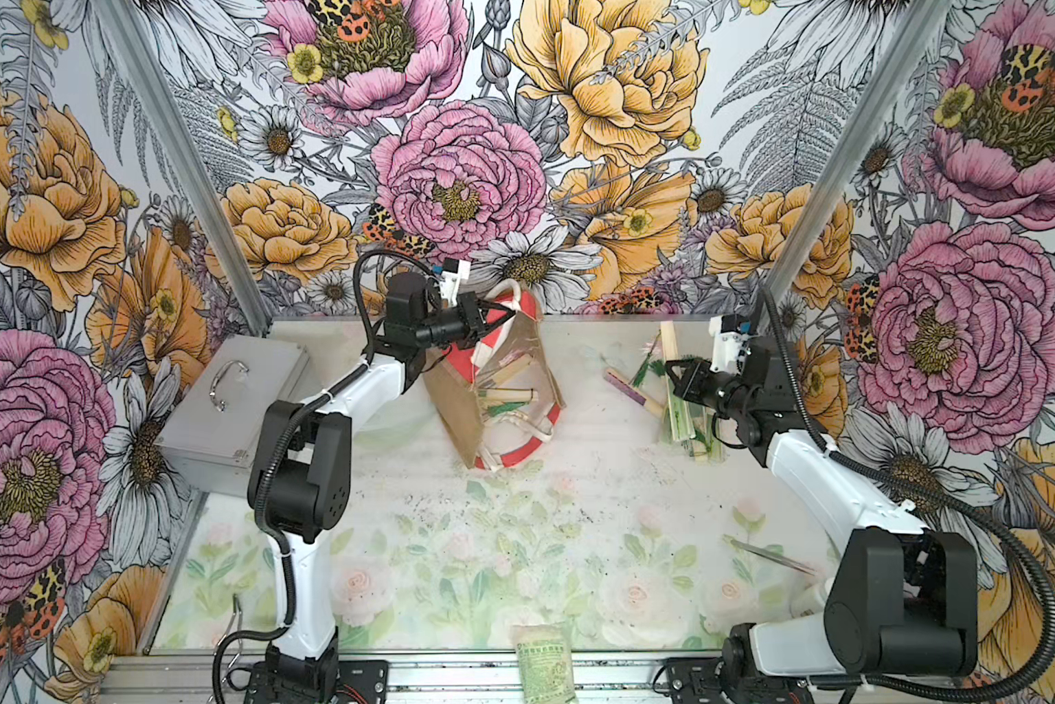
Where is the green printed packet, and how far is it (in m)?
(545, 650), 0.763 m
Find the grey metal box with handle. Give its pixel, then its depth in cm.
(209, 438), 85.9 cm
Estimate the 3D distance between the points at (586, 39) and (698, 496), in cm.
80.1
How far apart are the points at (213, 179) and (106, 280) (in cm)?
32.5
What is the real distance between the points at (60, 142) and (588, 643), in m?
1.019
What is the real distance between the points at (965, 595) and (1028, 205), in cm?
53.0
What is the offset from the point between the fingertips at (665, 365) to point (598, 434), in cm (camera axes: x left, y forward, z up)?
8.0, 16.0, -13.7
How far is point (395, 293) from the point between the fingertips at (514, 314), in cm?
22.6
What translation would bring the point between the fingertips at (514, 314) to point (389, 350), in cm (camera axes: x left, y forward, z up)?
18.6, -13.2, -6.6
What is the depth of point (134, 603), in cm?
82.3
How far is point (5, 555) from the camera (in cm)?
61.1
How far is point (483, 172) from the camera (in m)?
0.995
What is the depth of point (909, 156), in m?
0.835
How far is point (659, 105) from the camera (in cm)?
90.6
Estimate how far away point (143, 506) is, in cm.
85.6
